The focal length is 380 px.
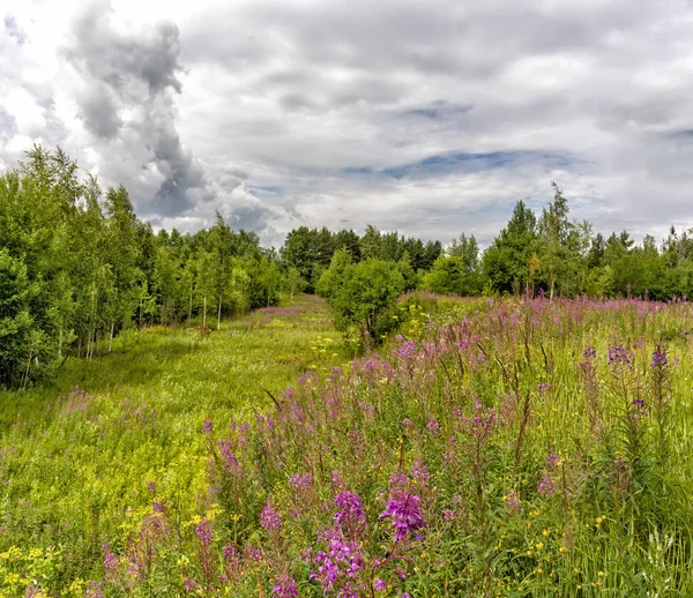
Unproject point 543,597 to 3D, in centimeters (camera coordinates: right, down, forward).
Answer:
(95, 144, 183)

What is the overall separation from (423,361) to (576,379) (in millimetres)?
1665

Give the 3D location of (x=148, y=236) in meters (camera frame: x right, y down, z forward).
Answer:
(-15.78, -5.01, 30.25)

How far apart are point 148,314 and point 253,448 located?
28614 millimetres

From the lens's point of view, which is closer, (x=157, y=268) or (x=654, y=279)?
(x=157, y=268)

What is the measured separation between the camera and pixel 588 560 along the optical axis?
1.99 meters

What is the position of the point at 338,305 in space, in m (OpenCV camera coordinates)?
(-0.33, 0.28, 16.84)

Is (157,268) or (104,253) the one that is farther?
(157,268)

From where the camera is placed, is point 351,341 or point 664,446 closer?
point 664,446

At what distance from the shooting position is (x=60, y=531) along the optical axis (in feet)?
15.7

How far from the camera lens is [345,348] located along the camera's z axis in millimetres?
17547

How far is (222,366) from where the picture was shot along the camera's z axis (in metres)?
15.8

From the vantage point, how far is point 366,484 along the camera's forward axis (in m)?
2.00

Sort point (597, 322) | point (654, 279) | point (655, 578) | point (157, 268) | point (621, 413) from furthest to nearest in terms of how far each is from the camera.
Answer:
point (654, 279), point (157, 268), point (597, 322), point (621, 413), point (655, 578)

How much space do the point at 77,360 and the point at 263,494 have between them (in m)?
14.7

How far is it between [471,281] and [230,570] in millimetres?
36540

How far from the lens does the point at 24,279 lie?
10945mm

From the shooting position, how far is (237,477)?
148 inches

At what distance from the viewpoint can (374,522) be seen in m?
2.18

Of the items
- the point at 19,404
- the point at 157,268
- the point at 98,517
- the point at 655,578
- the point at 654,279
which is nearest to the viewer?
the point at 655,578

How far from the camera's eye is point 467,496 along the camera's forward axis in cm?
215

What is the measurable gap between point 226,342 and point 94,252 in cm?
827

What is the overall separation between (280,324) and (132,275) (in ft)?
40.2
